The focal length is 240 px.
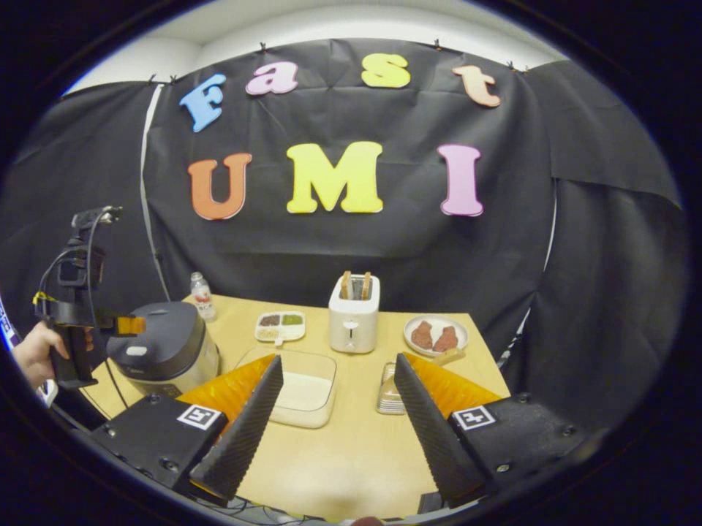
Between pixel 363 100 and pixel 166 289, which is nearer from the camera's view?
pixel 363 100

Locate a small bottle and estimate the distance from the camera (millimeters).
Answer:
[201,294], 662 millimeters

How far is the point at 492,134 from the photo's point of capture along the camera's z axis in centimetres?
69.9

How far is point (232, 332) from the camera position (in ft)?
2.237

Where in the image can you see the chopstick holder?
[390,387]

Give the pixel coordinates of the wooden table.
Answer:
[340, 460]

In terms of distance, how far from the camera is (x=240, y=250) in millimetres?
920

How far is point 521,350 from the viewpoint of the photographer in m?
0.875

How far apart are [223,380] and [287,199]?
88.2cm

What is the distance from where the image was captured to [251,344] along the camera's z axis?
0.635m

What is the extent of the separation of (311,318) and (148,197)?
3.339ft

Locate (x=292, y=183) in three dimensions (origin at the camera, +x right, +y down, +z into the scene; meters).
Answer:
(-0.226, -0.361, 0.866)

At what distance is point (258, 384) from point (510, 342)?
4.295 ft

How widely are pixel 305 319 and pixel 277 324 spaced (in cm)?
9.8

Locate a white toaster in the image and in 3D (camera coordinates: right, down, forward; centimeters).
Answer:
(355, 315), at (1.1, 14.7, 57.3)

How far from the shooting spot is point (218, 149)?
77.6cm

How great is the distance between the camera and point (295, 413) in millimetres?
380

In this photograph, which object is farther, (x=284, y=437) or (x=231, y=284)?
(x=231, y=284)

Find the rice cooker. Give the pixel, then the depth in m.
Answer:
(161, 354), 0.287 m

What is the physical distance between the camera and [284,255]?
93.0cm

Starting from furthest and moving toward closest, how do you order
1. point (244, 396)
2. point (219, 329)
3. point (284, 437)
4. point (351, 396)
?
point (219, 329) > point (351, 396) > point (284, 437) > point (244, 396)

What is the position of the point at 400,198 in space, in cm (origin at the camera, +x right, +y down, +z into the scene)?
(18.8, -27.7, 84.9)
